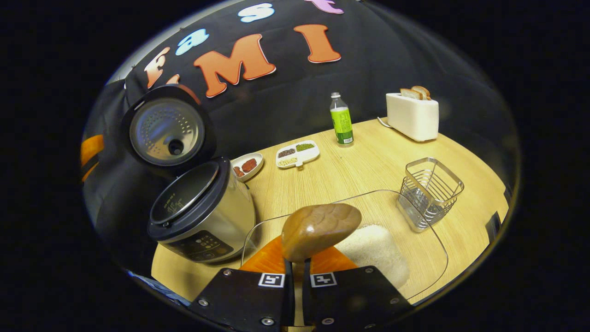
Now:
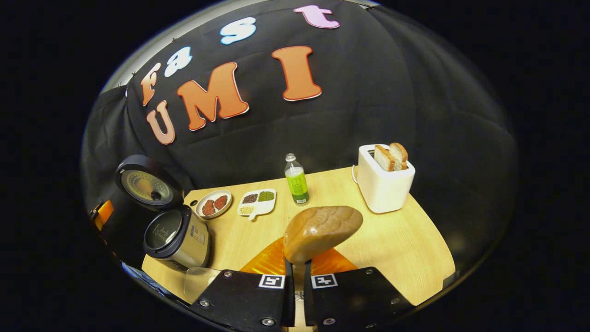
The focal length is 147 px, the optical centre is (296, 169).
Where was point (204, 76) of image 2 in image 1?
[226, 46]
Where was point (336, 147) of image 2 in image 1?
[359, 103]
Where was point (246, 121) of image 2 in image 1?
[271, 82]
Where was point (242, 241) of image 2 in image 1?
[297, 190]
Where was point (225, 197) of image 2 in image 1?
[253, 160]
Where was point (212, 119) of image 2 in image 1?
[234, 82]
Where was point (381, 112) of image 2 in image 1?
[390, 75]
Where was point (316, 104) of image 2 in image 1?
[337, 67]
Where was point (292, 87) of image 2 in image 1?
[315, 53]
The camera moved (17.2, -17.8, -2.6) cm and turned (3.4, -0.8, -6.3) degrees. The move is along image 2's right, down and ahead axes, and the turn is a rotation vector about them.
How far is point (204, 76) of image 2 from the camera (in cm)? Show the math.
Same point in image 1: (226, 46)
Lens distortion: too large to triangulate
Depth by eye ≈ 44.5 cm
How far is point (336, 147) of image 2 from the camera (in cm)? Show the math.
Same point in image 1: (359, 103)
Lens distortion: too large to triangulate
Depth by eye ≈ 65.4 cm
